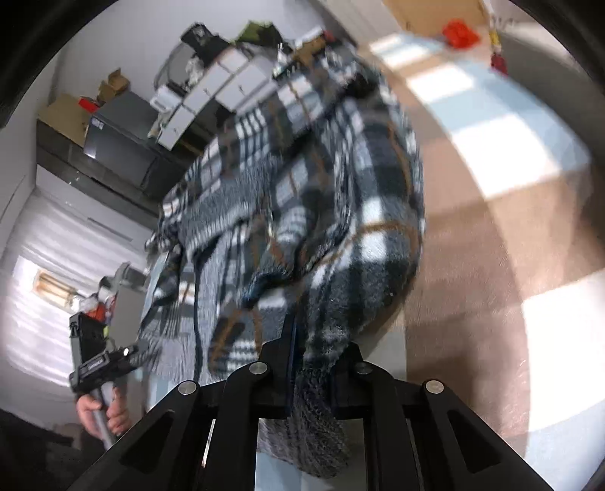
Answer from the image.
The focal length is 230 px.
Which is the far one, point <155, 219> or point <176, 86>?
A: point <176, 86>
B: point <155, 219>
B
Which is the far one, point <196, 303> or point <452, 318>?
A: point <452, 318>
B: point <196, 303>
B
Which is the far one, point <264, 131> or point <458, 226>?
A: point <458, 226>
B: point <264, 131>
B
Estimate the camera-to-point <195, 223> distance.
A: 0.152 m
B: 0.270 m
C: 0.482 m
B
